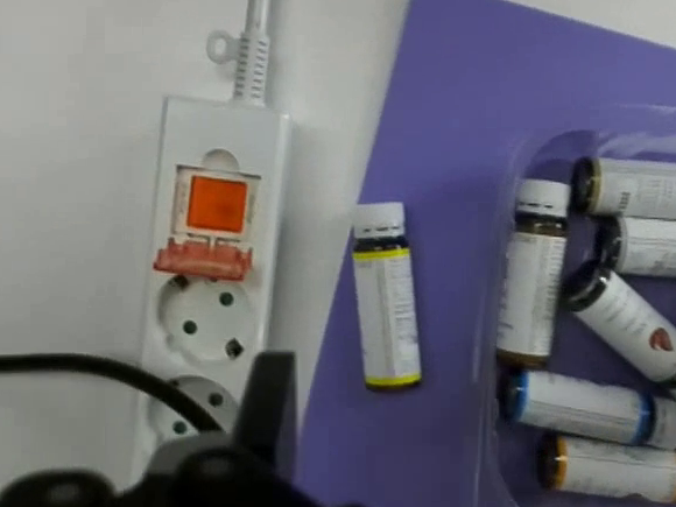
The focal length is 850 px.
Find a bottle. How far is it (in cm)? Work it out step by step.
Location: (539, 238)
Edges: (519, 365), (545, 180)
Span in pixels = sqrt((545 - 519)**2 + (365 - 180)**2) = 187 px
Physical span ~ 7.7 cm
Distance from the camera = focal length * physical span / span in pixels = 850 * 7.7 / 187 = 35.0 cm
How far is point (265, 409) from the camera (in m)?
0.132
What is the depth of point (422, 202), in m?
0.370
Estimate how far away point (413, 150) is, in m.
0.368
